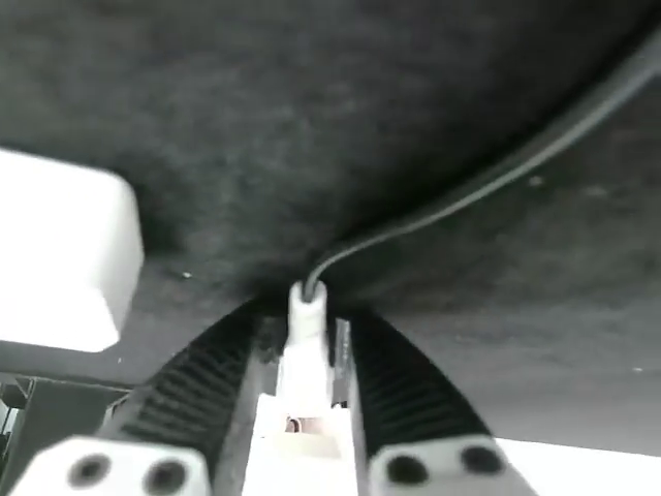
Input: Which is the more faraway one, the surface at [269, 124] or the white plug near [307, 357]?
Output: The more distant is the white plug near [307, 357].
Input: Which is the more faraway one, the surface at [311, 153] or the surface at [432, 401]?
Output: The more distant is the surface at [432, 401].
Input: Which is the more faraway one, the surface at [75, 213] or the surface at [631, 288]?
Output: The more distant is the surface at [631, 288].
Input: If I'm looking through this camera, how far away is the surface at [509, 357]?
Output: It's about 15.0 centimeters away.
